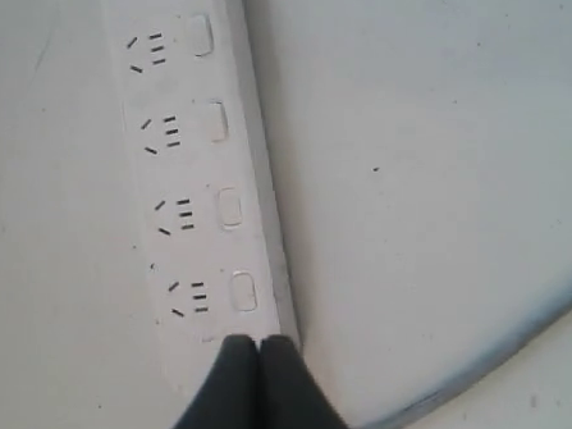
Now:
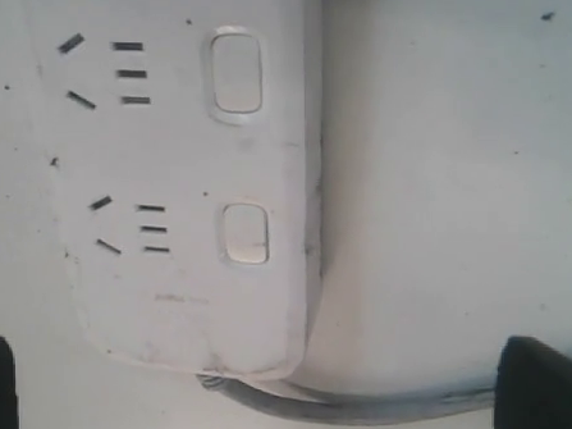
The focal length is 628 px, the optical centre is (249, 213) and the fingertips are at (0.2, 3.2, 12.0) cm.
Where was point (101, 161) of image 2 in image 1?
[173, 262]
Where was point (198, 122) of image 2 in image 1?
[215, 232]
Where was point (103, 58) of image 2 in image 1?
[173, 209]
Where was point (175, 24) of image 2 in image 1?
[202, 188]
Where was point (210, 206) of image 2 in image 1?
[226, 278]
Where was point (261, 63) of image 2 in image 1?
[240, 199]
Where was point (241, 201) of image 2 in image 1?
[239, 272]
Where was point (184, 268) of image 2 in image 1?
[216, 319]
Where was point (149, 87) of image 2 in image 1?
[193, 219]
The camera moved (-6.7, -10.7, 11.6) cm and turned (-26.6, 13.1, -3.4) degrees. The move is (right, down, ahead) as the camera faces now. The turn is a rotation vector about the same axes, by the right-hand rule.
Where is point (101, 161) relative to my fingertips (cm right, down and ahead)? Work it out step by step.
In image 1: (173, 262)
Lens distortion: small
Corrected for the turn = (173, 262) rotated by (26.6, -13.1, 3.4) degrees = (11, -60)
Disparity in y = -60 - 161 = -221 px
Pixels from centre = -60 - 213 = -273 px
Depth = (focal length × move down - pixels from centre × move ahead) / disparity = (628 × (-10.7) - (-273) × 11.6) / (-221) = (-6719.6 - (-3166.8)) / (-221) = -3552.8 / (-221) = 16.1 cm
Right of the camera = (x - centre x) × depth / focal length = (101 - 249) × 16.1 / 628 = -3.8 cm
Down from the camera = (y - centre y) × depth / focal length = (161 - 213) × 16.1 / 628 = -1.3 cm
Offset = (right, down, depth) - fingertips = (-3.8, -1.3, 16.1) - (0.2, 3.2, 12.0) = (-4.0, -4.5, 4.1) cm
If I closed now, would that point be between the fingertips? no
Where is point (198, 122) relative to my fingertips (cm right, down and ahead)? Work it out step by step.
In image 1: (215, 232)
Lens distortion: small
Corrected for the turn = (215, 232) rotated by (26.6, -13.1, 3.4) degrees = (61, -93)
Disparity in y = -93 - 122 = -215 px
Pixels from centre = -93 - 213 = -306 px
Depth = (focal length × move down - pixels from centre × move ahead) / disparity = (628 × (-10.7) - (-306) × 11.6) / (-215) = (-6719.6 - (-3549.6)) / (-215) = -3170 / (-215) = 14.7 cm
Right of the camera = (x - centre x) × depth / focal length = (198 - 249) × 14.7 / 628 = -1.2 cm
Down from the camera = (y - centre y) × depth / focal length = (122 - 213) × 14.7 / 628 = -2.1 cm
Offset = (right, down, depth) - fingertips = (-1.2, -2.1, 14.7) - (0.2, 3.2, 12.0) = (-1.4, -5.3, 2.7) cm
If I closed now, would that point be between the fingertips? no
